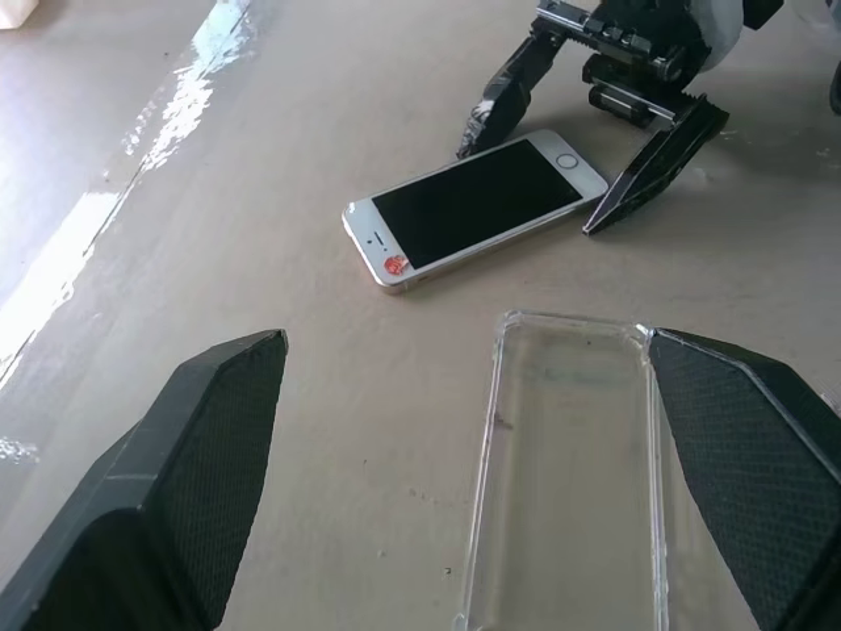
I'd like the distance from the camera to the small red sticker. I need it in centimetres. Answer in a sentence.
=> Its depth is about 23.5 cm.
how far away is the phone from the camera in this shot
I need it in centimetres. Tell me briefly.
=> Approximately 24.4 cm.
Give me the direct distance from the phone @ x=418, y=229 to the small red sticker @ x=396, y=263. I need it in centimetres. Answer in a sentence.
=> The distance is about 2.2 cm.
